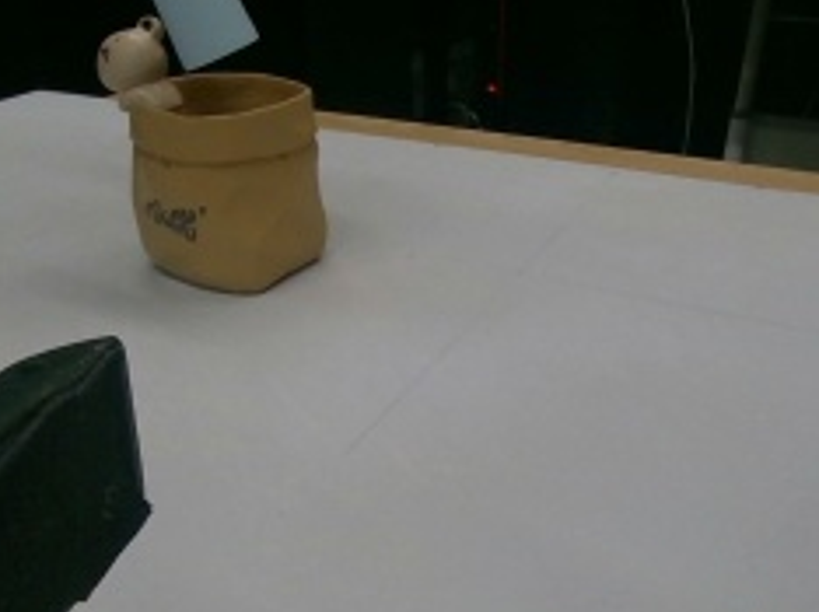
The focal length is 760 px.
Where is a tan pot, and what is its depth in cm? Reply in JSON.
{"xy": [225, 187], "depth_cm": 29.3}
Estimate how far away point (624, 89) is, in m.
1.67
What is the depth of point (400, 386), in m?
0.26
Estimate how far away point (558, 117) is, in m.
1.80
